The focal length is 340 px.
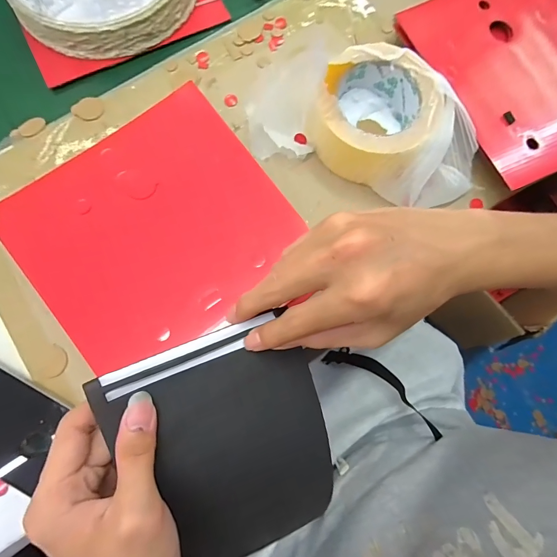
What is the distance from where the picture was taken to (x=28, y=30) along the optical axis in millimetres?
383

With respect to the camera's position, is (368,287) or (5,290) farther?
(5,290)

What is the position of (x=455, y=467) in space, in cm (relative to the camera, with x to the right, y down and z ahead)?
(17.7, 18.7, 32.7)

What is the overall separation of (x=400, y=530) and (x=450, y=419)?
18.3 centimetres

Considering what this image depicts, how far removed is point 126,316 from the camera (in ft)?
1.019

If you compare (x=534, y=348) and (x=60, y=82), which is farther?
(x=534, y=348)

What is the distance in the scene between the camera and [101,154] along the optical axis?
13.01 inches

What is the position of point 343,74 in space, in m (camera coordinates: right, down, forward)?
(0.061, -0.190, 0.315)

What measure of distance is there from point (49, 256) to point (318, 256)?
0.273m

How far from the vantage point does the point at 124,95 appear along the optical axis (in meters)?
0.371

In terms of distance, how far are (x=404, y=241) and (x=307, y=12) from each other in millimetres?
367

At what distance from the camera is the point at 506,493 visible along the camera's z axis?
10.55 inches

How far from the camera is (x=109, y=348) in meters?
0.301

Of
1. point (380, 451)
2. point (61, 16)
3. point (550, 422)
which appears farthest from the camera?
point (550, 422)

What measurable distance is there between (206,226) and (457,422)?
0.415 m

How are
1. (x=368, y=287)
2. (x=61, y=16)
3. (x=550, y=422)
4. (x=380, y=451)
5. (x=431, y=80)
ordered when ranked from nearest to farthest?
1. (x=368, y=287)
2. (x=431, y=80)
3. (x=61, y=16)
4. (x=380, y=451)
5. (x=550, y=422)

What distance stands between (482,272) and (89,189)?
33.6cm

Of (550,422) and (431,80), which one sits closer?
(431,80)

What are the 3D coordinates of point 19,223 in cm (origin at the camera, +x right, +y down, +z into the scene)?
(-23.9, -5.0, 31.5)

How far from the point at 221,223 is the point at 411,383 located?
1.108ft

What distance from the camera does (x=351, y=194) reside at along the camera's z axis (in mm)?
343

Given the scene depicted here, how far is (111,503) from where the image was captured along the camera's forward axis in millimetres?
172

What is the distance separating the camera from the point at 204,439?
20.5cm
